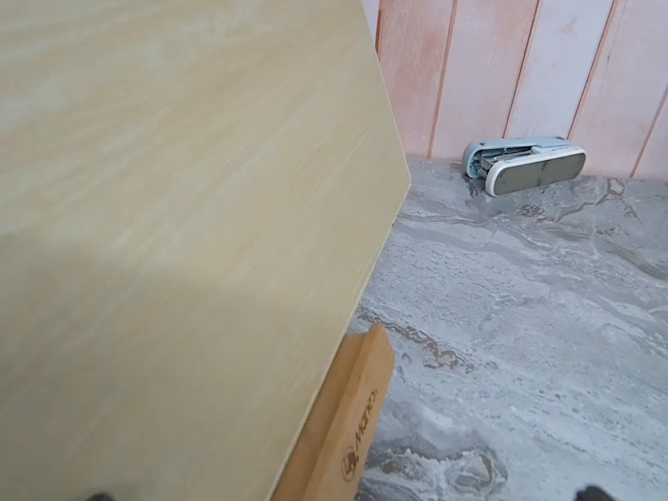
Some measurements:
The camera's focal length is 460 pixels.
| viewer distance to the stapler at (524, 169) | 38 centimetres |
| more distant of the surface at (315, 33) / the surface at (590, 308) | the surface at (590, 308) |
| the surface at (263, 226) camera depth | 15 centimetres |
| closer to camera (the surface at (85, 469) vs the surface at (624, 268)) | the surface at (85, 469) |
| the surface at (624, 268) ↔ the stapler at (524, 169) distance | 11 centimetres |
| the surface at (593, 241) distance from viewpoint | 35 centimetres |
